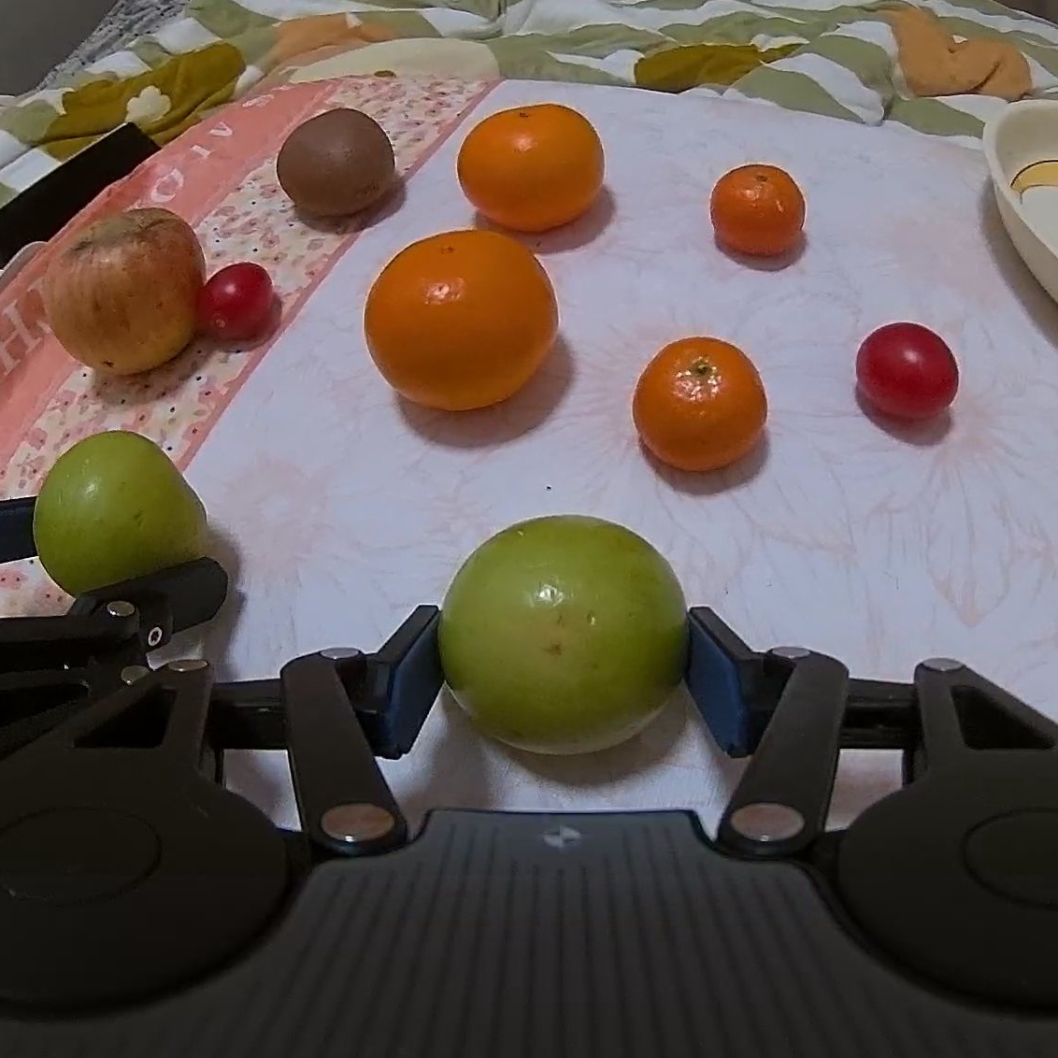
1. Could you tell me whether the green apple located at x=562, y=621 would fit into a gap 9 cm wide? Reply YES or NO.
YES
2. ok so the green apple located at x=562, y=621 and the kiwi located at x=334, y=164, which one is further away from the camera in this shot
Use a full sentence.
Of the pair the green apple located at x=562, y=621 and the kiwi located at x=334, y=164, the one farther out is the kiwi.
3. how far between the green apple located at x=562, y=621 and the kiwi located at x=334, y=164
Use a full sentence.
A straight line from the green apple located at x=562, y=621 to the kiwi located at x=334, y=164 would be 0.234 m long.
